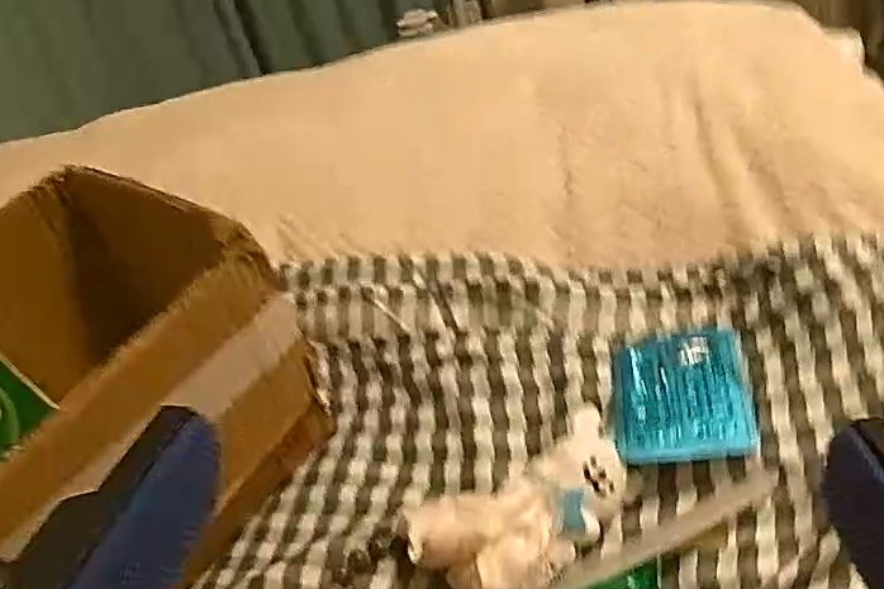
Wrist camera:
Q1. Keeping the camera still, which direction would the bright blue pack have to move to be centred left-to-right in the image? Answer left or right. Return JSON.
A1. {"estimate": "left"}

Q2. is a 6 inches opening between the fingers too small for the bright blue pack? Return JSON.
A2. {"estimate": false}

